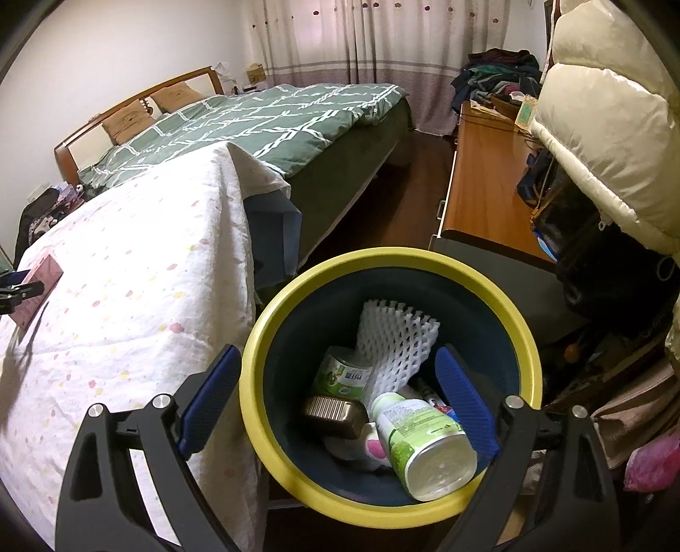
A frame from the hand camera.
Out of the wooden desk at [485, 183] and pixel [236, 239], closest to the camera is pixel [236, 239].
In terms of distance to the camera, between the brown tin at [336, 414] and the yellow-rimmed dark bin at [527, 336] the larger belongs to the brown tin.
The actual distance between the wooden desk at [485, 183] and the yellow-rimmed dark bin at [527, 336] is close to 53.8 centimetres.
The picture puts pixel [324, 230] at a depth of 96.5 centimetres.
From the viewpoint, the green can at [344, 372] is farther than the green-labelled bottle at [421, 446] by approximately 13.1 centimetres.
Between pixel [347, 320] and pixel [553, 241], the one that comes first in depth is pixel [347, 320].
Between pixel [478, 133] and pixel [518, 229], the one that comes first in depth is pixel [518, 229].
